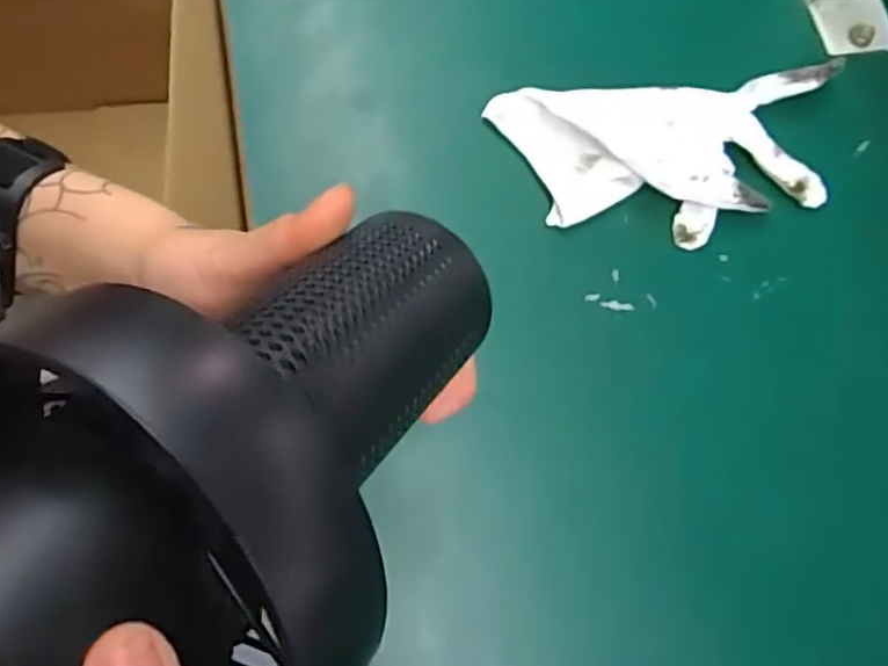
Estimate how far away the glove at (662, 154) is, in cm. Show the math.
Opposite edges: (481, 113), (828, 81)
Real span ~ 17.0 cm
Span in the image = sqrt((828 - 481)**2 + (113 - 81)**2) = 348 px
Focal length ~ 740 px
Distance from the camera = focal length * real span / span in the image = 740 * 17.0 / 348 = 36.1 cm
